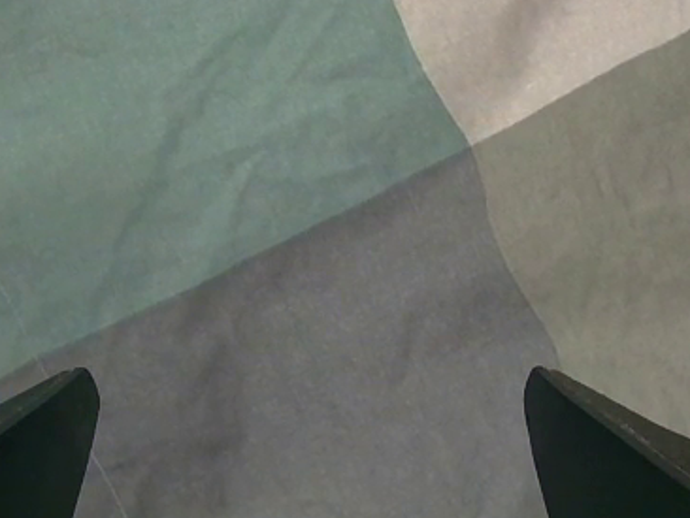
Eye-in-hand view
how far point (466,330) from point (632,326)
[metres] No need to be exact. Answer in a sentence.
In the real scene, point (466,330) and point (632,326) are separated by 0.08 m, point to point.
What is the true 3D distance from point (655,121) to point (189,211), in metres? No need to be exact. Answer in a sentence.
Measured point to point, point (655,121) and point (189,211) are 0.20 m apart.
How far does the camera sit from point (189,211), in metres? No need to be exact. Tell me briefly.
The range from the camera to point (189,211) is 0.29 m.
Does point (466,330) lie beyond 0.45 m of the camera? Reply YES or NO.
NO
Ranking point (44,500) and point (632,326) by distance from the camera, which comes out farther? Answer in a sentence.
Ranking point (44,500) and point (632,326) by depth, the farther comes out as point (632,326).
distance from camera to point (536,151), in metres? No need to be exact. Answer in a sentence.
The distance between the camera and point (536,151) comes out to 0.32 m.
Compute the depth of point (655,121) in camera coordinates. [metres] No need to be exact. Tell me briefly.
Point (655,121) has a depth from the camera of 0.33 m.
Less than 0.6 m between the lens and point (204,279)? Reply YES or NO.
YES
